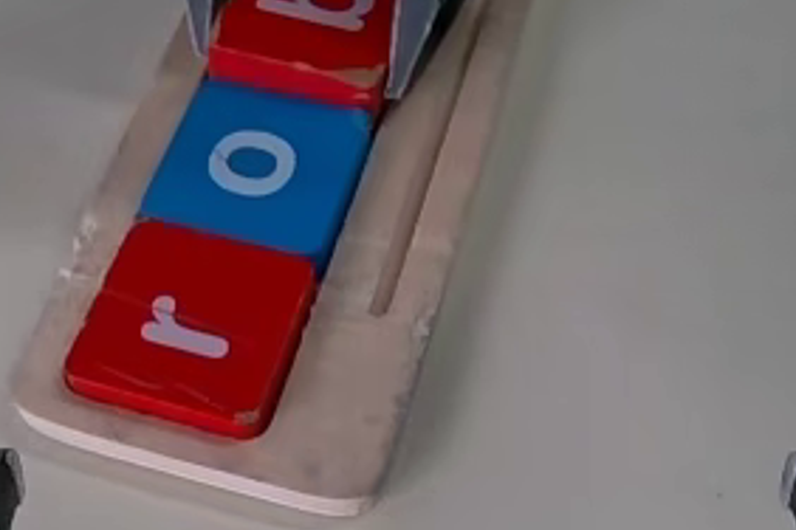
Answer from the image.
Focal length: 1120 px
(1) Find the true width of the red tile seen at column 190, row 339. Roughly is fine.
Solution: 31mm.
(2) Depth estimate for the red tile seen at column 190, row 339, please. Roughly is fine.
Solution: 169mm.
